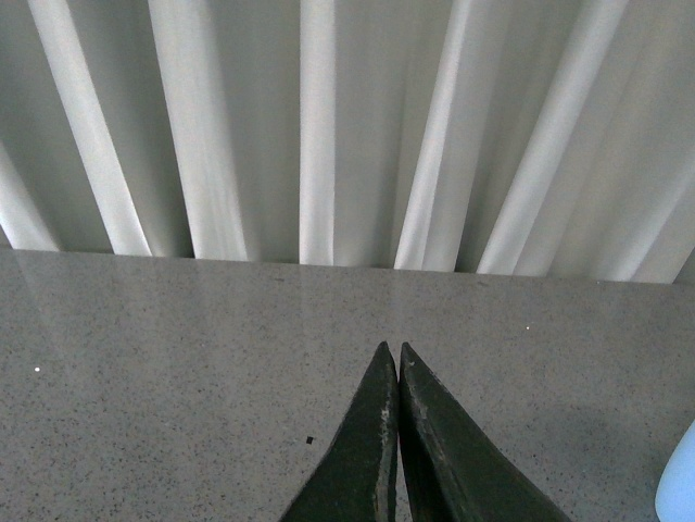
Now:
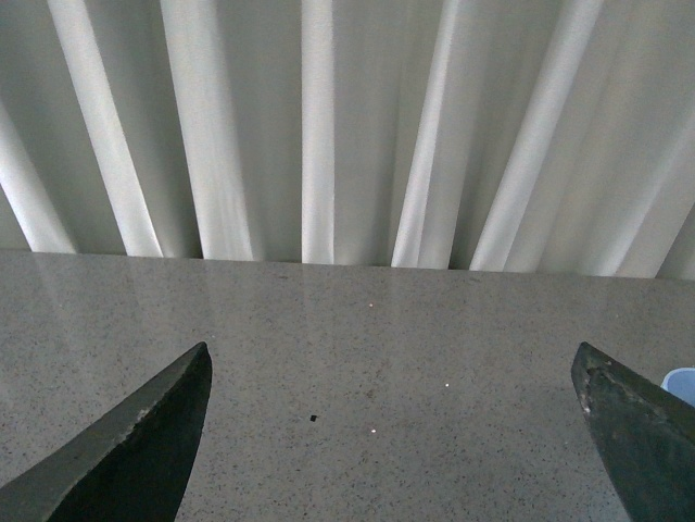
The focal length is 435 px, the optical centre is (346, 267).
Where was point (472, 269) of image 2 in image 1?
[480, 272]
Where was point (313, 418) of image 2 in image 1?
[309, 440]
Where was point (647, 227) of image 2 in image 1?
[668, 231]
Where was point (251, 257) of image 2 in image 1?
[245, 256]
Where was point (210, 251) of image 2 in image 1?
[201, 250]
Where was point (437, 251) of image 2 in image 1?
[443, 253]
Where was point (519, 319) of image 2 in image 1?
[530, 328]
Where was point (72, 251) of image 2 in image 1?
[54, 249]
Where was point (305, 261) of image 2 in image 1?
[303, 262]
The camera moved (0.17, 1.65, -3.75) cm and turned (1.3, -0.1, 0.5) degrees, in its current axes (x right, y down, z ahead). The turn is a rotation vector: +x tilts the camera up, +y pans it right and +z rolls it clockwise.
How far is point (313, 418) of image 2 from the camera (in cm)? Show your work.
Match in image 1: (309, 440)
Lens distortion: small
Without the rotation = (309, 440) rotated by (-1.3, 0.1, -0.5) degrees = (311, 452)
Shift in y = 452 − 418 = 34 px
Pixels from centre = 452 − 267 = 185 px
Depth = (focal length × move down − pixels from centre × move ahead) / shift = (435 × 1.65 − 185 × (-3.75)) / 34 = (717.75 − (-693.75)) / 34 = 1411.5 / 34 = 41.5 cm
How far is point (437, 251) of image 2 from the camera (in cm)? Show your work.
Match in image 1: (443, 253)
Lens distortion: small
Without the rotation = (443, 253) rotated by (-1.3, 0.1, -0.5) degrees = (444, 262)
Shift in y = 262 − 251 = 11 px
Pixels from centre = 262 − 267 = -5 px
Depth = (focal length × move down − pixels from centre × move ahead) / shift = (435 × 1.65 − (-5) × (-3.75)) / 11 = (717.75 − 18.75) / 11 = 699 / 11 = 63.5 cm
